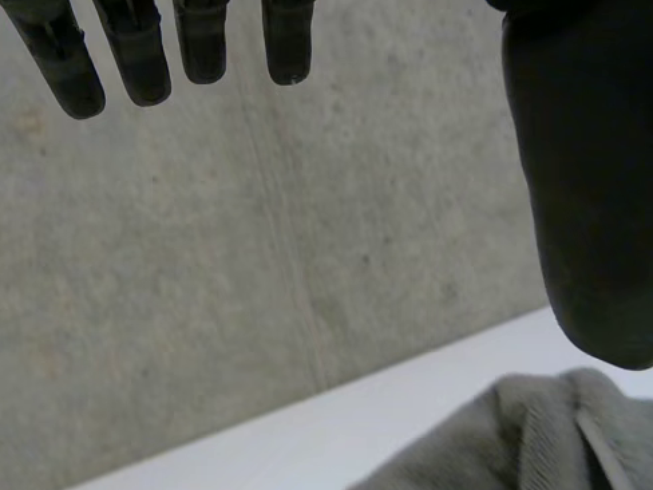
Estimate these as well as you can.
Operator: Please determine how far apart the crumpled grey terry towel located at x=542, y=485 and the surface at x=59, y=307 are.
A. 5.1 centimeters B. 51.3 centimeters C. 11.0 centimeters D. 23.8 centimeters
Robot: B. 51.3 centimeters
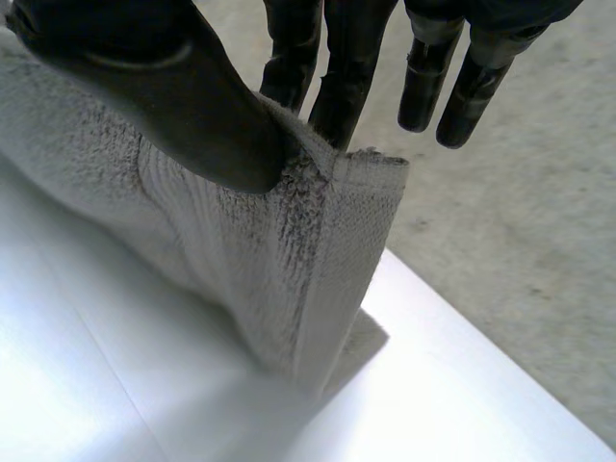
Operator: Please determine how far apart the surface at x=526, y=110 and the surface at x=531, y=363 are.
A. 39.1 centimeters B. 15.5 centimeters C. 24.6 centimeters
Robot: A. 39.1 centimeters
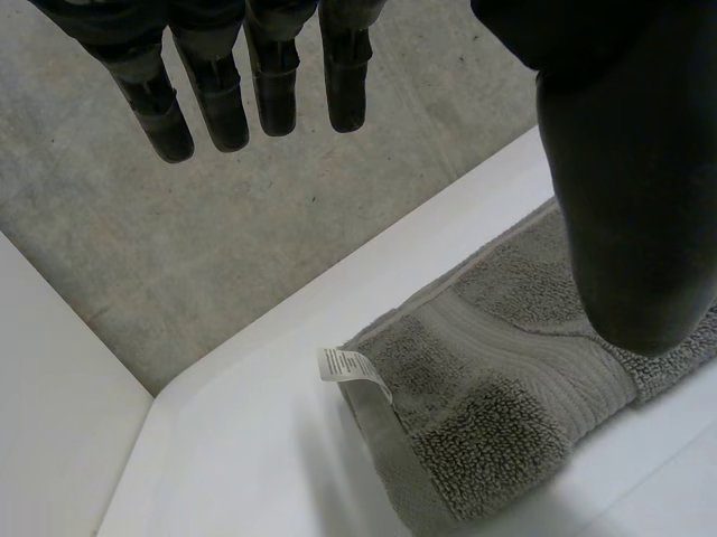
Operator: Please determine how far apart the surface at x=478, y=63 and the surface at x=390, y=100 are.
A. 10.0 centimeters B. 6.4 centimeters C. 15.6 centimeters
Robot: C. 15.6 centimeters
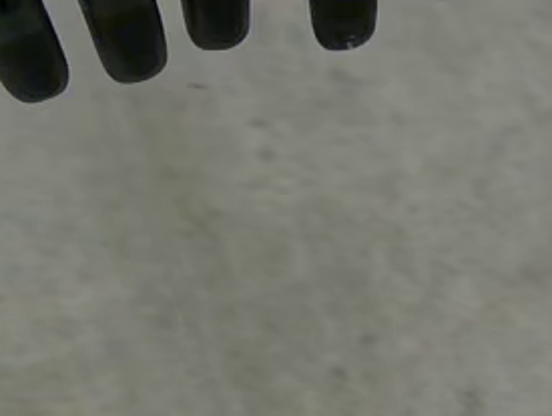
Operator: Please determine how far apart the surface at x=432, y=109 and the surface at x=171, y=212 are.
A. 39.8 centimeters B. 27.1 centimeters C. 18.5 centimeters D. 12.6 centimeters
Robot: B. 27.1 centimeters
